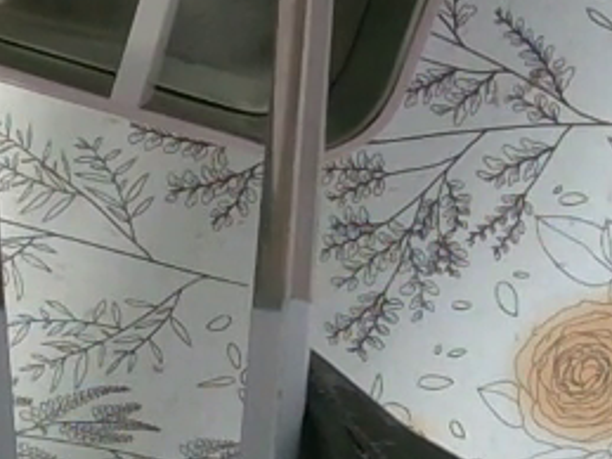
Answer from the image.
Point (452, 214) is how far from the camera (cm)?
Roughly 25.6 cm from the viewpoint.
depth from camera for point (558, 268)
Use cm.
26.4 cm.
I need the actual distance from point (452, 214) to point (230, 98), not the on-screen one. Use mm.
It's about 62 mm.
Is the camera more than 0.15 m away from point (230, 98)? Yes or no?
Yes
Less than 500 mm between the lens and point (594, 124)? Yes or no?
Yes
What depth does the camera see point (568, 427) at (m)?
Its depth is about 0.277 m.
